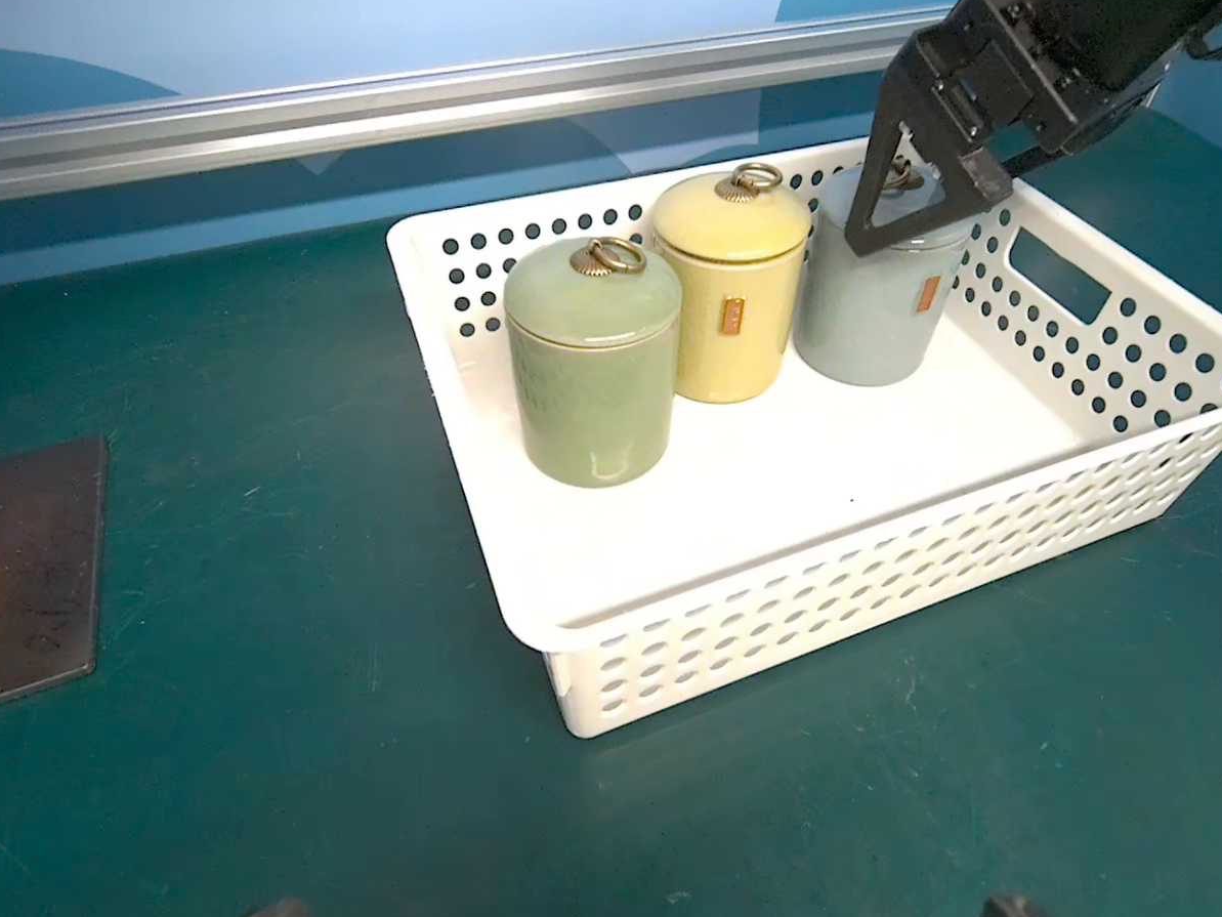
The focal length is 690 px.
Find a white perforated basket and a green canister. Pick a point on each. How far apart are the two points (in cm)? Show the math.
White perforated basket: at (829, 502), depth ≈ 33.5 cm
Green canister: at (590, 297), depth ≈ 28.8 cm
Offset across the image ≈ 13.7 cm
Depth offset = 33.5 - 28.8 = 4.7 cm
Straight-line distance = sqrt(offset across the image^2 + depth offset^2) = sqrt(13.7^2 + 4.7^2) = 14.5 cm
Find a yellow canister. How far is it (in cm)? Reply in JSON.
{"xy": [733, 224], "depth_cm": 32.2}
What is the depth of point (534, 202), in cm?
36.1
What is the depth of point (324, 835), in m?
0.24
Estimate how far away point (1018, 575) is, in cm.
31.5
